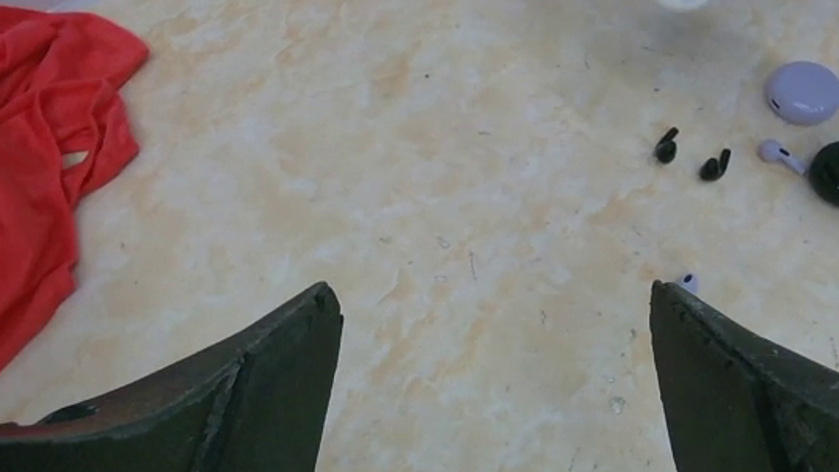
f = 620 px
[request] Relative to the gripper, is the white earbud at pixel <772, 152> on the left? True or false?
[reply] false
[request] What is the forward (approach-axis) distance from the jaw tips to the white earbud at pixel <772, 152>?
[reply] 22.0 centimeters
